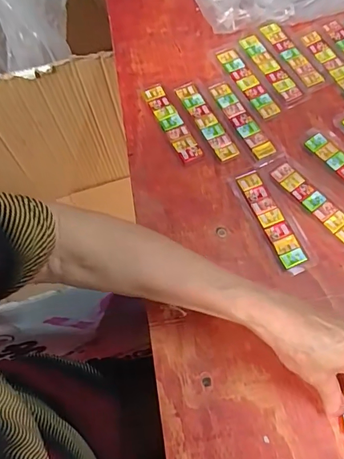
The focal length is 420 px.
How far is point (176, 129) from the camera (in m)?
0.495
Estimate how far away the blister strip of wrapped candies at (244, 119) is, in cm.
50.0
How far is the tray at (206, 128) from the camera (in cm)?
49.9
